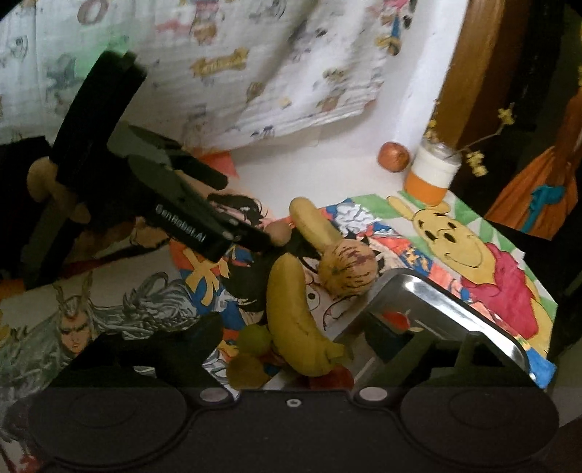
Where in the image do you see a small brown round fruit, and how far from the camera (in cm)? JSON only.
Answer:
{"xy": [278, 233], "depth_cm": 27.7}

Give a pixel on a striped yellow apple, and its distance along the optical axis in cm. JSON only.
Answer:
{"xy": [347, 269], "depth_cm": 22.8}

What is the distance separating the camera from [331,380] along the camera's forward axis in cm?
16.7

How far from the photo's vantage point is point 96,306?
0.182 m

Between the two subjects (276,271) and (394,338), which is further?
(276,271)

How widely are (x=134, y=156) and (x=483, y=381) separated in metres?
0.202

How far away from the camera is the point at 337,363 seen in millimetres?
149

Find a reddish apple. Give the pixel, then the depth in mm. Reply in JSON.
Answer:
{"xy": [394, 155], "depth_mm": 497}

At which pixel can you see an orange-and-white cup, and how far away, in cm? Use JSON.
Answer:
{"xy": [433, 175], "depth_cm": 40.9}

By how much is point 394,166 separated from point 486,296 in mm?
322

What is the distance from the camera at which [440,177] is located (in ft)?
1.329

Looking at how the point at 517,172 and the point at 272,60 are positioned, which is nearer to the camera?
the point at 272,60

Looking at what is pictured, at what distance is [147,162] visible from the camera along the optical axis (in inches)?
6.11

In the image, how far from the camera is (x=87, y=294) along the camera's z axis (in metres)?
0.187

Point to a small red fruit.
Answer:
[398, 319]

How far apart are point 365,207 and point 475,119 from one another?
0.352 metres

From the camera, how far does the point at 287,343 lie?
0.561 feet

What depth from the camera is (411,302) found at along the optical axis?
0.266 metres

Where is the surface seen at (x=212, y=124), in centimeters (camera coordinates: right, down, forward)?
(-10.4, -16.2, 31.2)

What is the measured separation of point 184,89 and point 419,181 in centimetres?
39.6

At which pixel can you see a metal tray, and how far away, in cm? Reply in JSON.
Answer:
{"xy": [437, 302], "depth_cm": 26.3}

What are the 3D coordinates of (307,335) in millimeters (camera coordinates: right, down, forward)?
(8, 54, 166)

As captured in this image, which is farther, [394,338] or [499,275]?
[499,275]
